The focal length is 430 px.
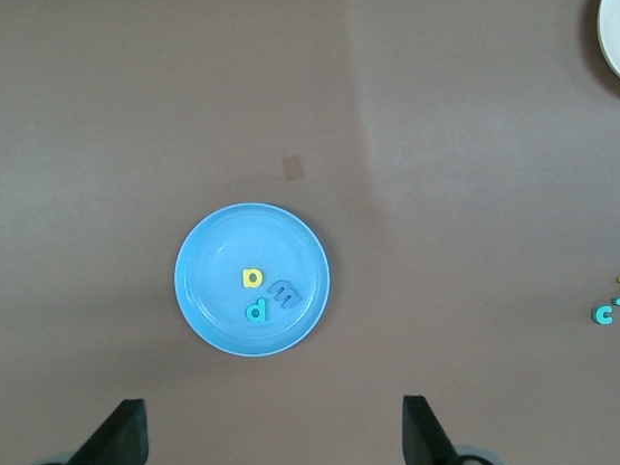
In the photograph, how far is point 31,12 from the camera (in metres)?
0.552

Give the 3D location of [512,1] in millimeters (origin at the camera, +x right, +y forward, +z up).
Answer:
(258, 558, 294)

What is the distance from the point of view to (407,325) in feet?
1.905

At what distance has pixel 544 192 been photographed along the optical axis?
57.3 centimetres

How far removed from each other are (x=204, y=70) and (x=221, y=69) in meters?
0.022

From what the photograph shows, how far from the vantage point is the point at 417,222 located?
1.881 feet

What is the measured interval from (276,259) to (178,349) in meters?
0.182

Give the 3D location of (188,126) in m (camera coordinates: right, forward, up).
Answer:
(-0.158, 0.563, 0.137)

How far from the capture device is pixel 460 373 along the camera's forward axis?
58.5 cm

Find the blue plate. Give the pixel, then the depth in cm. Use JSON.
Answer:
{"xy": [211, 265], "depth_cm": 56.6}

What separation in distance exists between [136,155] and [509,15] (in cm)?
51.4

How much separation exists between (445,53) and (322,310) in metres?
0.366

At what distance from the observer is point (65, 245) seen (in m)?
0.569

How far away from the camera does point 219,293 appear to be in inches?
22.38

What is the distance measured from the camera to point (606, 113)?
0.568 metres
